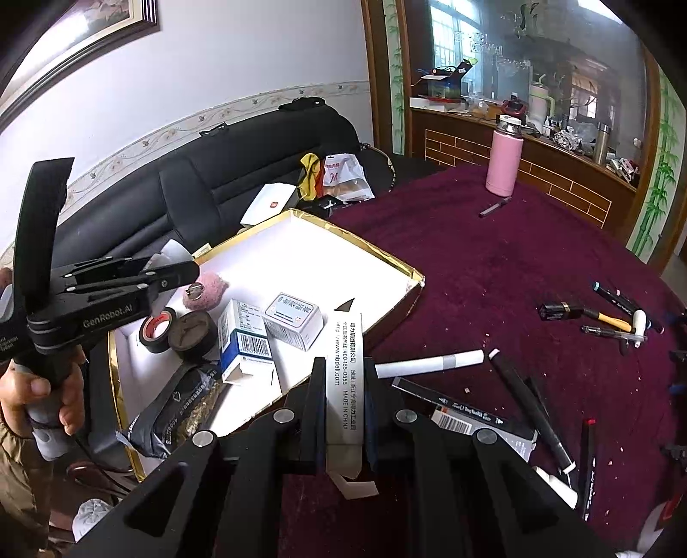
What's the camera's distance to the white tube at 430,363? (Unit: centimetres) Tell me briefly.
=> Maybe 22.2 cm.
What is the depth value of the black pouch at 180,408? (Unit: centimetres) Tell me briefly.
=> Somewhere near 17.8 cm.
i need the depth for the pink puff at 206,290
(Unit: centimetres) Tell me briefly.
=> That's 29.1 cm.
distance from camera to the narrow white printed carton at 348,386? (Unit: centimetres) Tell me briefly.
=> The depth is 9.7 cm.
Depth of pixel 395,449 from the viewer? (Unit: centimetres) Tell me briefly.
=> Pixel 395,449 sits about 6.8 cm away.
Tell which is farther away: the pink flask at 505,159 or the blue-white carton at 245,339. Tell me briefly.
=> The pink flask lies farther out.
